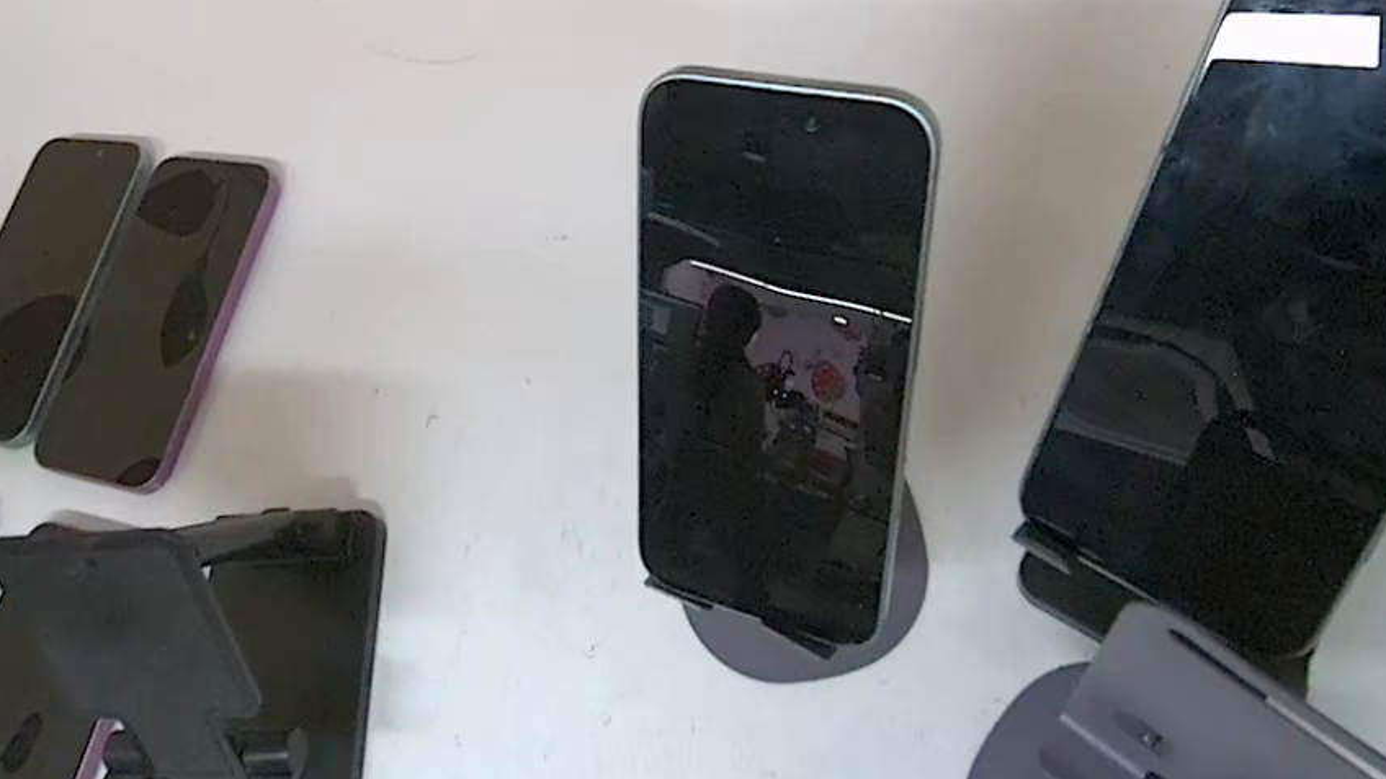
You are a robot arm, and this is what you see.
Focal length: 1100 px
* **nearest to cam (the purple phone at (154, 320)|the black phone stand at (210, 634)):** black phone stand
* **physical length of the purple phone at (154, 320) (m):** 0.147
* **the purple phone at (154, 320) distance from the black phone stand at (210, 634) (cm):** 21.1
